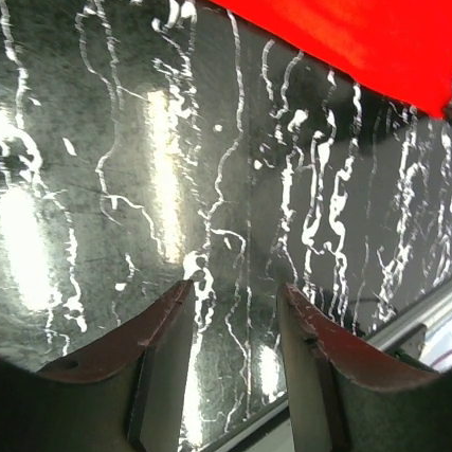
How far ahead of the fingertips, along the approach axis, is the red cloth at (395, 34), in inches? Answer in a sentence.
Measured along the approach axis, the fingertips are short of the red cloth at (395, 34) by 11.8 in.
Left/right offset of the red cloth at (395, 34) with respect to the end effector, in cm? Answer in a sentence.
To line the gripper up with the red cloth at (395, 34), it needs to move 14.0 cm right.
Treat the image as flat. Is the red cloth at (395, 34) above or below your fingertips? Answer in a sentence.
The red cloth at (395, 34) appears above the fingertips in the image.
